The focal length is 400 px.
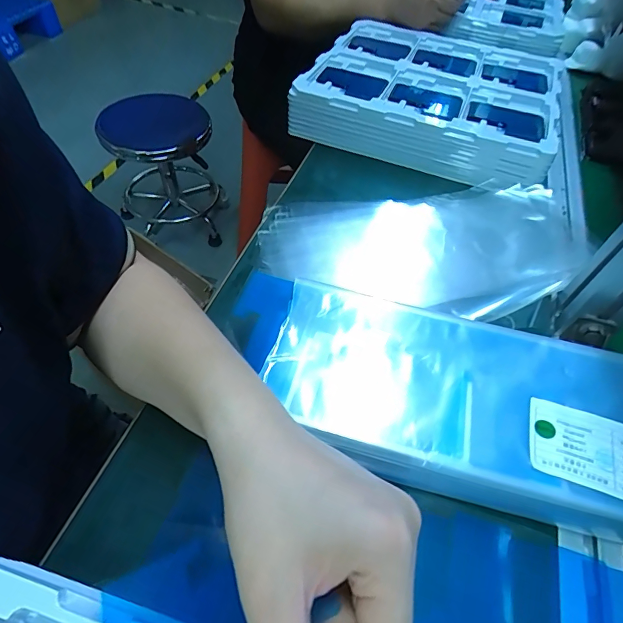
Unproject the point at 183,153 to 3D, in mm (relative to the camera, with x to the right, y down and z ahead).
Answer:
(-377, -467, 1172)

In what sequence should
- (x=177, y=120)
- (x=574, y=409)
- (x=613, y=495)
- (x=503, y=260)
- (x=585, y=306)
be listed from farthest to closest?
(x=177, y=120), (x=503, y=260), (x=585, y=306), (x=574, y=409), (x=613, y=495)

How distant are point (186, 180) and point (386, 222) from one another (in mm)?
1182

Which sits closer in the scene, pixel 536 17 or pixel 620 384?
pixel 620 384

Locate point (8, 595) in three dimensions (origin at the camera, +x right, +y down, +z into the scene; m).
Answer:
(-0.143, 0.134, 0.187)

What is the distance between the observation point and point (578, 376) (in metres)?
0.28

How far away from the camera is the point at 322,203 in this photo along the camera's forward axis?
444mm

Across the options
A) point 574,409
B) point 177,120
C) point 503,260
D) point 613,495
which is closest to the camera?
point 613,495

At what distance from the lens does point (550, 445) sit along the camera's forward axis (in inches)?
9.99

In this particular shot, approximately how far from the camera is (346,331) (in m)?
0.30

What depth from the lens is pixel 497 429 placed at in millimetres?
261

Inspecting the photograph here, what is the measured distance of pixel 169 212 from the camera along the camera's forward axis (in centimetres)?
136.1

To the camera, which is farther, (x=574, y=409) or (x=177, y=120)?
(x=177, y=120)

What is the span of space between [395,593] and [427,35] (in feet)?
2.40

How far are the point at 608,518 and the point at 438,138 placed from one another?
39.5 centimetres

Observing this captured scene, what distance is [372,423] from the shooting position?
0.853ft

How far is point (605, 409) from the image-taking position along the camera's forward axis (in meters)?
0.27

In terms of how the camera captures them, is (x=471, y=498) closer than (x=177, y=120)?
Yes

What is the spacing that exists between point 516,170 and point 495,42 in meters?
0.29

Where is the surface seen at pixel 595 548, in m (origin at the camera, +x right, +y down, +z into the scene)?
(0.186, 0.155, 0.260)

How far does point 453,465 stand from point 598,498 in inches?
3.35

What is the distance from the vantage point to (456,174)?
1.600 ft

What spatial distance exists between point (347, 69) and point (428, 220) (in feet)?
0.85
